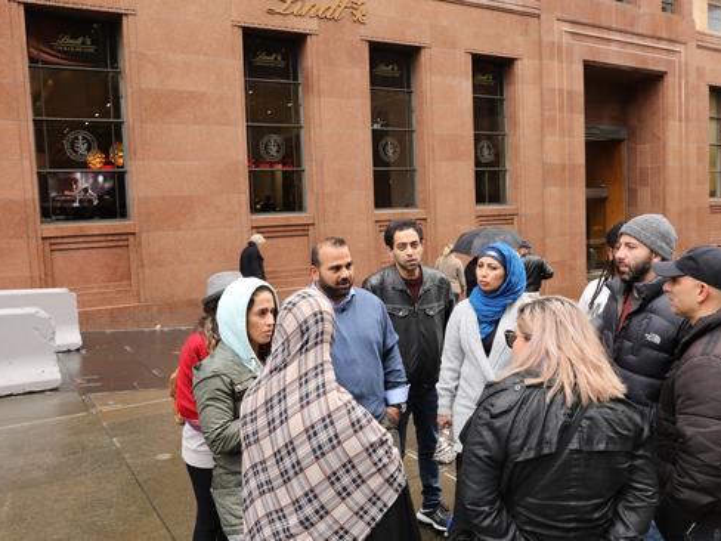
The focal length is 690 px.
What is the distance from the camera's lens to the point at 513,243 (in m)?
5.54

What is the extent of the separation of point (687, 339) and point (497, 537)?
114 centimetres

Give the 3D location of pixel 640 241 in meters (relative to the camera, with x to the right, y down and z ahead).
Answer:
(1.59, -0.16, 3.81)

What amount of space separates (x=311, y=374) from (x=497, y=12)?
15.4 m

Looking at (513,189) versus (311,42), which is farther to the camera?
(513,189)

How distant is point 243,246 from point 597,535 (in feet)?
36.9

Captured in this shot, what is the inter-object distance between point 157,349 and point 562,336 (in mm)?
8819

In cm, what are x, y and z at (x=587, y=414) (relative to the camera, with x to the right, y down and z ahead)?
(77, 49, 229)

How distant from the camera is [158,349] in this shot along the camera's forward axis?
1037 cm

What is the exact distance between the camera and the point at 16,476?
5438 mm

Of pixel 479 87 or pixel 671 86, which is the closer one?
pixel 479 87

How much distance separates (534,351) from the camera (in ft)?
7.98

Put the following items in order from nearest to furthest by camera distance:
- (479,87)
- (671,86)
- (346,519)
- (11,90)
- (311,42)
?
(346,519), (11,90), (311,42), (479,87), (671,86)

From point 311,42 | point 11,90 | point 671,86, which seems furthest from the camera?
point 671,86

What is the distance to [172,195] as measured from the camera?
12.4 metres

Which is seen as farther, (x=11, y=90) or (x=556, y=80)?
(x=556, y=80)

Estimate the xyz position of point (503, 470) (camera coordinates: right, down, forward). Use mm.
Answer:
(495, 695, 2353)

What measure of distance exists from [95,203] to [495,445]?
11316 mm

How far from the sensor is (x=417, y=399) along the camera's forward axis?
15.6 ft

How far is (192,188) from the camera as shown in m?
12.6

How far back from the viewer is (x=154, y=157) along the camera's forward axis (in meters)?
12.2

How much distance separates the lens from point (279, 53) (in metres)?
13.8

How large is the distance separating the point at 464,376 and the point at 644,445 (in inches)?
63.7
